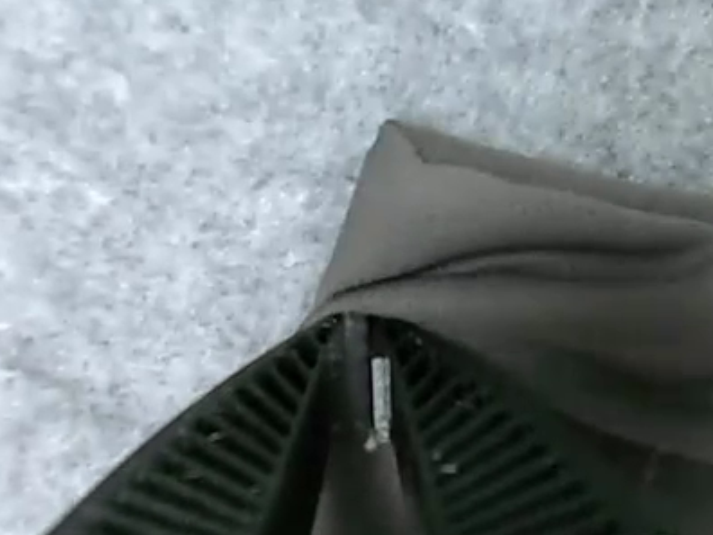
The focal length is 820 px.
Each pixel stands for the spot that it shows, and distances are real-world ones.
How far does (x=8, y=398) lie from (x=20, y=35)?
0.055 meters

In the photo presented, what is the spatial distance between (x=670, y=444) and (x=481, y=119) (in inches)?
2.51

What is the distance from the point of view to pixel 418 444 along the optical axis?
3.93 inches

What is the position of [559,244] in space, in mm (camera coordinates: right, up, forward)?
(30, 3, 119)

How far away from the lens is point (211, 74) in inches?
4.37

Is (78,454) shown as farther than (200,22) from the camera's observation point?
Yes

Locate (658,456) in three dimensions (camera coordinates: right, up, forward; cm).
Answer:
(5.0, -3.1, 13.7)

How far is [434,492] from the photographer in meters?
0.092

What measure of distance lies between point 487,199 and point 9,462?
0.084 metres

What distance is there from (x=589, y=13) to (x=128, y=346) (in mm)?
83

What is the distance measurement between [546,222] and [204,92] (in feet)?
0.169

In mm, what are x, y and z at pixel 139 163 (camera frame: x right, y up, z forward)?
(-30, 15, 115)

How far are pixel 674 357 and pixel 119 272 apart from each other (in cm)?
8.6

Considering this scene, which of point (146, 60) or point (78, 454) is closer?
point (146, 60)

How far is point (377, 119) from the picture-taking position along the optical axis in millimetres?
115

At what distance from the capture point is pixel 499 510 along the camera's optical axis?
8.8 cm

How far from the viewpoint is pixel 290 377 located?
117mm

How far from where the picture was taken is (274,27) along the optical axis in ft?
0.358

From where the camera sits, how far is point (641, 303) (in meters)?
0.124

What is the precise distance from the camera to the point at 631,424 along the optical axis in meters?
0.134
